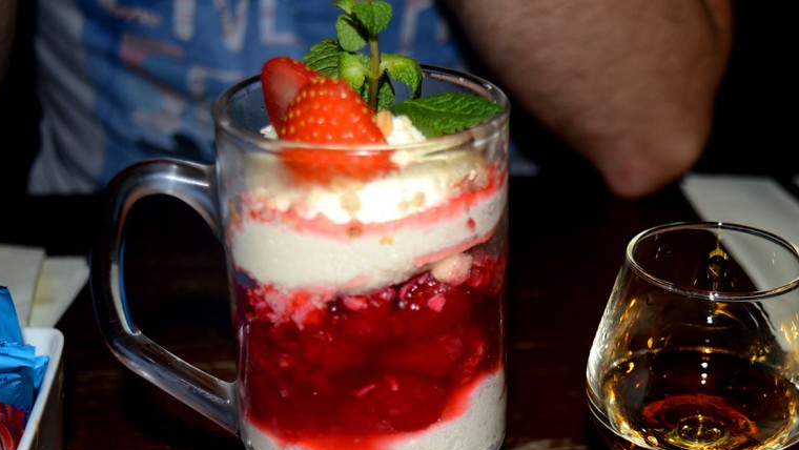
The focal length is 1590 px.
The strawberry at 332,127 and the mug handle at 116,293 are 9.2 cm apart.
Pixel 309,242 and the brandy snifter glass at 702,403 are 14.6 cm apart.
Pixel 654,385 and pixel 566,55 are 30.6 cm apart.
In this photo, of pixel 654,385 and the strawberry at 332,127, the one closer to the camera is the strawberry at 332,127.
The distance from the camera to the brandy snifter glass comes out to 49.0 cm.
